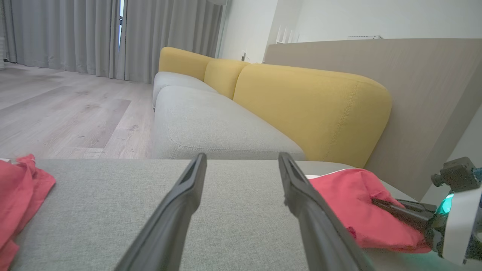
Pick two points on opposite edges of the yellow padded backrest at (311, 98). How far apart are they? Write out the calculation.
Actual span ≈ 40.7 cm
Edge pixels: (304, 153), (316, 69)
Span in the image = √((316 − 304)² + (153 − 69)²) = 85 px
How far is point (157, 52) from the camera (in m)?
2.988
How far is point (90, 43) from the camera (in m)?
2.605
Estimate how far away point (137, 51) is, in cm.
288.3
